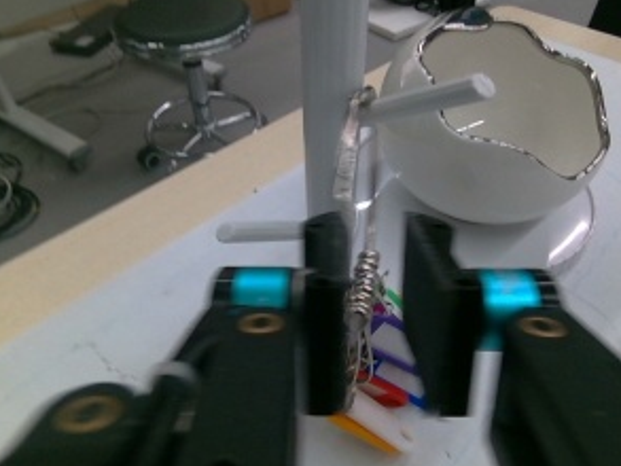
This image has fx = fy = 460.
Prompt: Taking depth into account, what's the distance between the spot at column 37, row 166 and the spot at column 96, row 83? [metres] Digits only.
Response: 0.48

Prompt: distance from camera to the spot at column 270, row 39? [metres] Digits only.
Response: 1.92

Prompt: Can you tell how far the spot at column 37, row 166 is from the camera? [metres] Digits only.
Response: 1.36

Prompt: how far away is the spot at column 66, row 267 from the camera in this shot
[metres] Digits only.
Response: 0.30

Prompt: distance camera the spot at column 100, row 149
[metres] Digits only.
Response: 1.41

